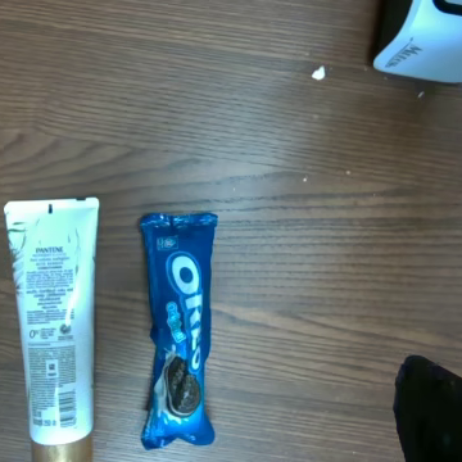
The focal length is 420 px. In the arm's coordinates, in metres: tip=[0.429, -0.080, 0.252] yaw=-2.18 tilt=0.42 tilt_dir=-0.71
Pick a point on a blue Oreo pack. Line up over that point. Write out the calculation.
Blue Oreo pack: pixel (177, 236)
Spot straight below the gripper: (155, 265)
Offset right in the image: about 0.017 m
Offset up in the image: about 0.023 m
Image right, in the arm's axes = (cos(yaw), sin(yaw)) = (cos(-2.18), sin(-2.18)) = (-0.572, -0.820)
Image up, in the arm's axes = (-sin(yaw), cos(yaw)) = (0.820, -0.572)
Move = offset right * image right + offset up * image up = 0.017 * (-0.572, -0.820) + 0.023 * (0.820, -0.572) = (0.009, -0.027) m
New position = tip + move = (0.429, -0.080) + (0.009, -0.027) = (0.438, -0.107) m
Distance to move = sqrt(0.009^2 + (-0.027)^2) = 0.028 m
Lined up to begin with (within 0.02 m)? 0.028 >= 0.02, so no
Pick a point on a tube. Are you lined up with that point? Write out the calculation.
Tube: pixel (53, 225)
Spot straight below the gripper: (155, 265)
Offset right in the image: about -0.083 m
Offset up in the image: about 0.031 m
Image right, in the arm's axes = (cos(yaw), sin(yaw)) = (cos(-2.18), sin(-2.18)) = (-0.572, -0.820)
Image up, in the arm's axes = (-sin(yaw), cos(yaw)) = (0.820, -0.572)
Move = offset right * image right + offset up * image up = -0.083 * (-0.572, -0.820) + 0.031 * (0.820, -0.572) = (0.073, 0.050) m
New position = tip + move = (0.429, -0.080) + (0.073, 0.050) = (0.502, -0.030) m
Distance to move = sqrt(0.073^2 + 0.050^2) = 0.088 m
Lined up (within 0.02 m)? 0.088 >= 0.02, so no
